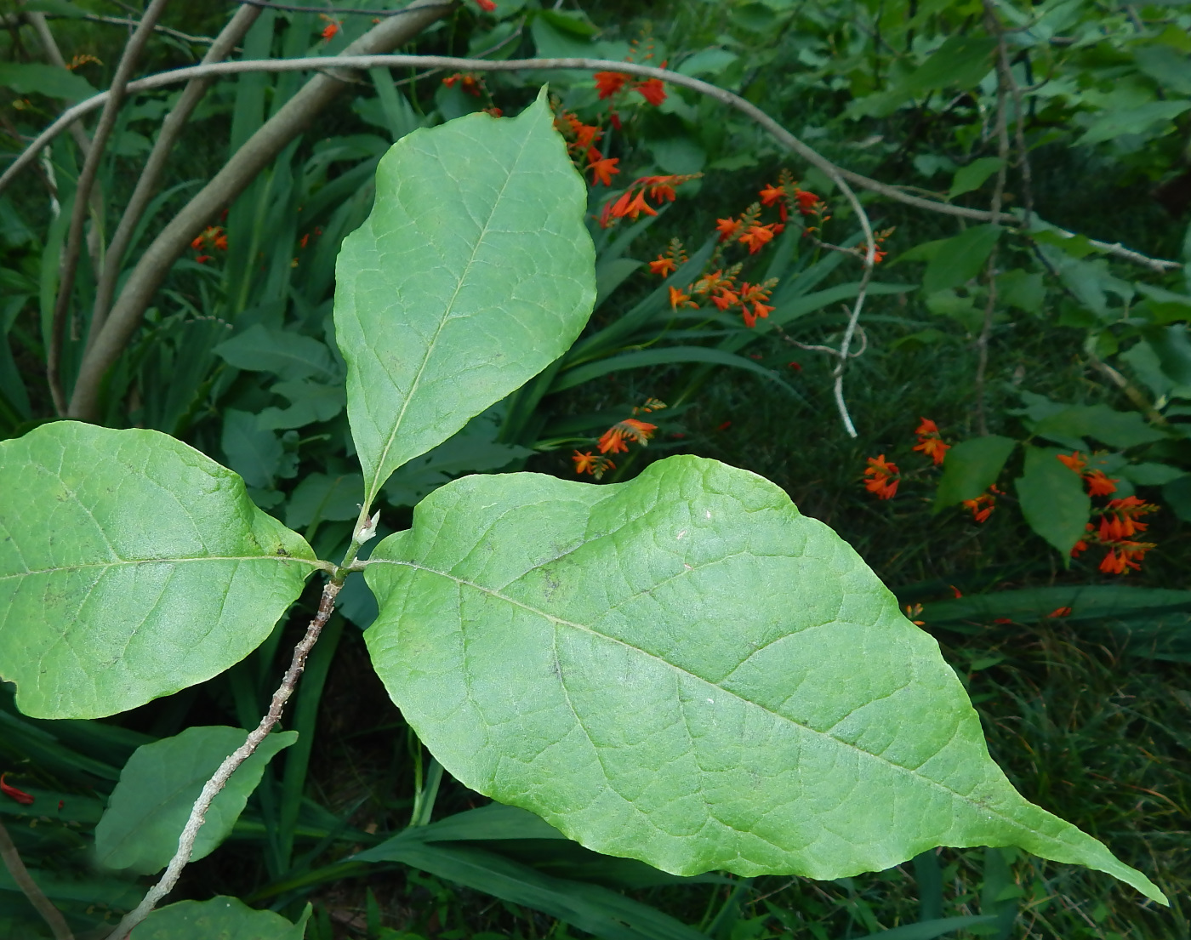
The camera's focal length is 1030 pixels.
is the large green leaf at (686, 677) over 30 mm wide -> yes
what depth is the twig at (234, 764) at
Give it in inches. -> approx. 7.2 in
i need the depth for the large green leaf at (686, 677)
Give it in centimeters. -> approx. 16.5 cm
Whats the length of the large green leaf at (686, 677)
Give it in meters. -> approx. 0.136 m
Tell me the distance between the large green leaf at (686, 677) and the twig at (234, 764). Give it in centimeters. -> approx. 8.2 cm
